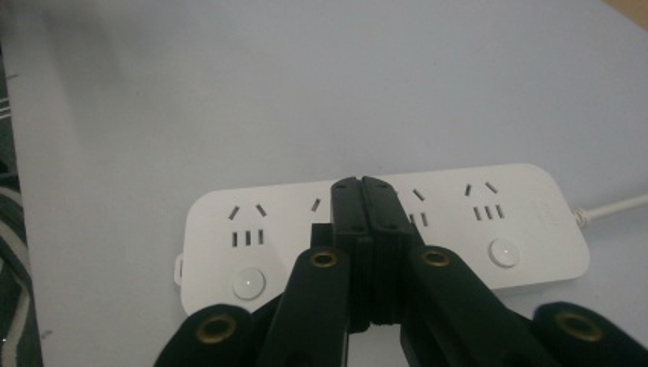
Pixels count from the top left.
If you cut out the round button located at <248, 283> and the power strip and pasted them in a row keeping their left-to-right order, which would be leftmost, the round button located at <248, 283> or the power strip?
the round button
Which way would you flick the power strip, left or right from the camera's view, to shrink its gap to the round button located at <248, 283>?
left
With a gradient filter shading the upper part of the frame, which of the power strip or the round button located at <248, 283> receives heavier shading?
the power strip
